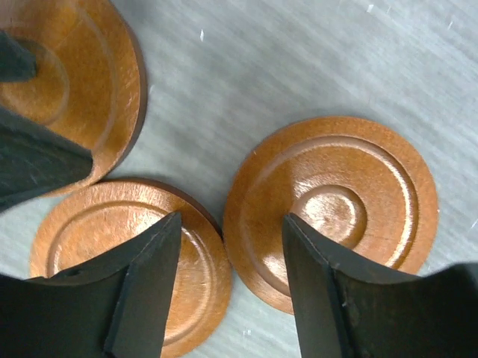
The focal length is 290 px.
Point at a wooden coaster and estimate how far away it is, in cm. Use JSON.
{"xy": [346, 173], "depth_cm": 14.3}
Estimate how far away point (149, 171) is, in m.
0.154
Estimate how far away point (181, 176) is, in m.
0.154
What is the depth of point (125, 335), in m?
0.072
